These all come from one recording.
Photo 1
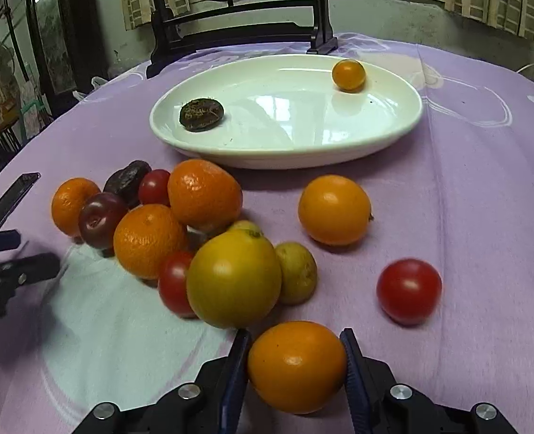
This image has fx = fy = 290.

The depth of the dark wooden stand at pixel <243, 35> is 48 cm.
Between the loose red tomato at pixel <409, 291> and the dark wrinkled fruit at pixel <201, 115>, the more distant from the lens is the dark wrinkled fruit.
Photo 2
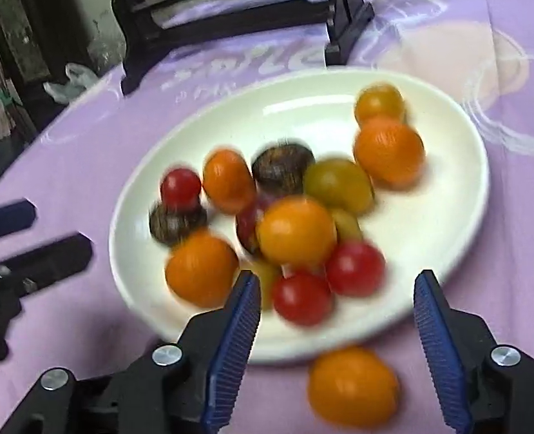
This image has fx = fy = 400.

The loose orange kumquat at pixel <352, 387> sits 15 cm from the camera.
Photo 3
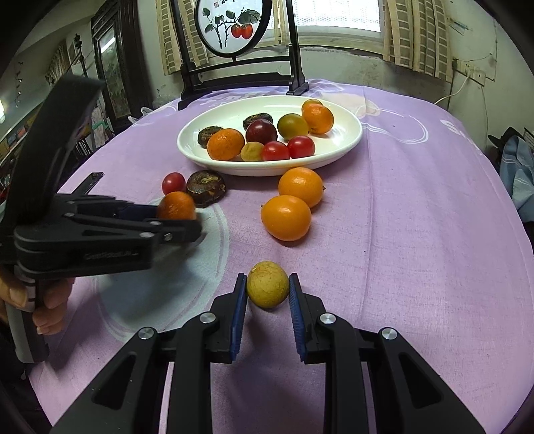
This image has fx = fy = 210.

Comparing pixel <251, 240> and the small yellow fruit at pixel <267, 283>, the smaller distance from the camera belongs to the small yellow fruit at pixel <267, 283>.
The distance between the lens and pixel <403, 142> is 24 cm.
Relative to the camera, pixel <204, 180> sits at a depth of 20 cm.
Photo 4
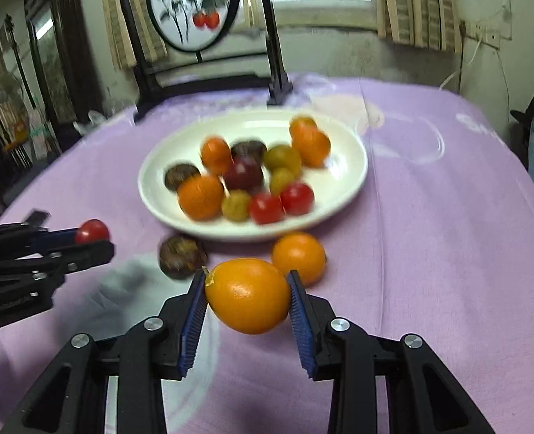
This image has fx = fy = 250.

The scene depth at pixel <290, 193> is 21 cm.
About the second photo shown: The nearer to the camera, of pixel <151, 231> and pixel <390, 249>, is pixel <390, 249>.
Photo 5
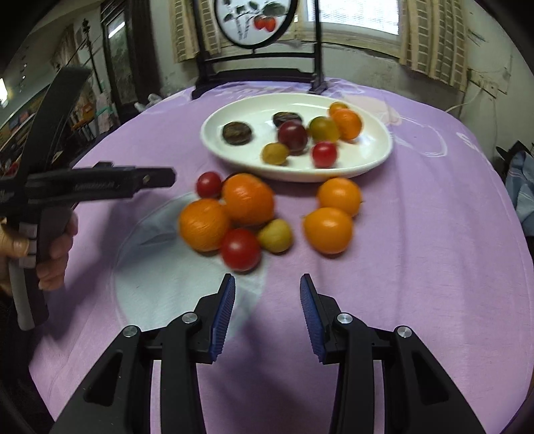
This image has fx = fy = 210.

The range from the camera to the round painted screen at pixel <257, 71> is 44 cm.
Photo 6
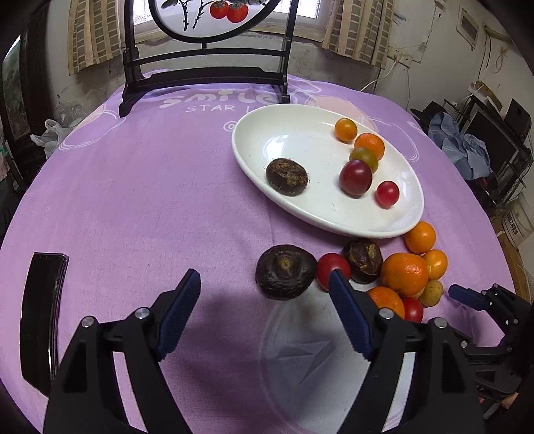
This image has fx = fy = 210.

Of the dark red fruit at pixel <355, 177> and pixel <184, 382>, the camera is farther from the dark red fruit at pixel <355, 177>.
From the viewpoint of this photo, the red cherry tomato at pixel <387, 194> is 20 cm away.
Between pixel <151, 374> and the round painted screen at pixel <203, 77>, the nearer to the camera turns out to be pixel <151, 374>.
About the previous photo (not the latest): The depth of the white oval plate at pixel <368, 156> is 22 cm.
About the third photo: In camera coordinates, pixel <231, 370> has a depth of 10 cm.
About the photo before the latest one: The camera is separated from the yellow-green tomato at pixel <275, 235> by 15 cm.
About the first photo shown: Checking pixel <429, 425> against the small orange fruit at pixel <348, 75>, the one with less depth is pixel <429, 425>.
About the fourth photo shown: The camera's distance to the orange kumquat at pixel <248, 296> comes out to 10 cm.
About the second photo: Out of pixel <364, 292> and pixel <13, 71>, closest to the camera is pixel <364, 292>.
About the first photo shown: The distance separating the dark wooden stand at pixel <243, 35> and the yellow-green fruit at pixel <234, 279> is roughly 54 cm.
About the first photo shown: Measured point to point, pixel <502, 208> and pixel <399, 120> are 12 cm apart.
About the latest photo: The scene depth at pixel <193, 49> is 30 cm.
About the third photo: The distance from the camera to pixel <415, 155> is 21 cm.
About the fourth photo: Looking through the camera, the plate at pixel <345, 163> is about 27 cm away.
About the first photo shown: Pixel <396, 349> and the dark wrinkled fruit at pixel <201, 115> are 24 cm apart.
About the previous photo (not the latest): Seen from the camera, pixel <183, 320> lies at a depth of 7 cm.
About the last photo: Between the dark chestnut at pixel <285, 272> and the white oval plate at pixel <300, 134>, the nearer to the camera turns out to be the dark chestnut.
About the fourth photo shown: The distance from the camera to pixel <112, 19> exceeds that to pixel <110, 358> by 70 cm.
